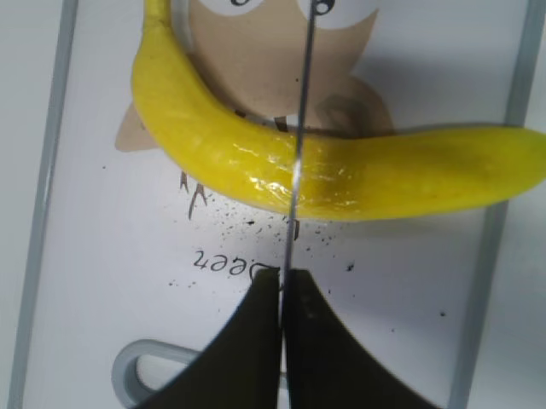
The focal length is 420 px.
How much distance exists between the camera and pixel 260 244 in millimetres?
200

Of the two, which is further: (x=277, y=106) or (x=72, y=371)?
(x=72, y=371)

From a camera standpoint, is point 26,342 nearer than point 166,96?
No

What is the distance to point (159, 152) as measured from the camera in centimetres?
20.5

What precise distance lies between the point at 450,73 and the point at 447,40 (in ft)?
0.048

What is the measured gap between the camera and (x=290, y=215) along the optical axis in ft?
0.562

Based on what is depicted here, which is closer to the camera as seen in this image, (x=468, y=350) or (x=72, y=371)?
(x=468, y=350)

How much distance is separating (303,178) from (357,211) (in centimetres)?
2.5

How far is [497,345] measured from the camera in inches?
7.61

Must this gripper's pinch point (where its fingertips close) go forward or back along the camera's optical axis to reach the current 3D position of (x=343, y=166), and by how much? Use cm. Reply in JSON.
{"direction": "forward", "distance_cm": 3.9}

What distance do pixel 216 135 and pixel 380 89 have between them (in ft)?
0.254

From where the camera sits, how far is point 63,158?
0.702ft

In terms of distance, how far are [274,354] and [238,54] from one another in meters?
0.144

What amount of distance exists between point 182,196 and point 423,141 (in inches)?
4.47

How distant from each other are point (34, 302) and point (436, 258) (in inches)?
7.98

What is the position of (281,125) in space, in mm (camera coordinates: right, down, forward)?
(3, -31, 194)

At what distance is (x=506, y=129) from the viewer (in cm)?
15.6

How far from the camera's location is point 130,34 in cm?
20.4

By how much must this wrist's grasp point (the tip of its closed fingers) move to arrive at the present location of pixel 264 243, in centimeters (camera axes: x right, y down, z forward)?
(-0.7, -0.8, 8.0)

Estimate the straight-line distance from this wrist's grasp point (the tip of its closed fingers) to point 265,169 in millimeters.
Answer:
61

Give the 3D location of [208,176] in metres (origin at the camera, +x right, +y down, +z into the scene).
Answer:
(-0.027, -0.006, 0.173)

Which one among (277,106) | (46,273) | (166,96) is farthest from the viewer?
(46,273)

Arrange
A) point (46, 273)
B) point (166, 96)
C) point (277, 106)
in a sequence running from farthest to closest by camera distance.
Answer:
point (46, 273) > point (277, 106) > point (166, 96)

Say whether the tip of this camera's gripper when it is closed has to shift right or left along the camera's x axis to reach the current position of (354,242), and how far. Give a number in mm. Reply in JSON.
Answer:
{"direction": "right", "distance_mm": 35}

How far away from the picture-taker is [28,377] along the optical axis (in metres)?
0.225

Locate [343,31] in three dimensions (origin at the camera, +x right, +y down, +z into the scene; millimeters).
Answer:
(31, -72, 189)

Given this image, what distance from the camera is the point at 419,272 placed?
0.191 m
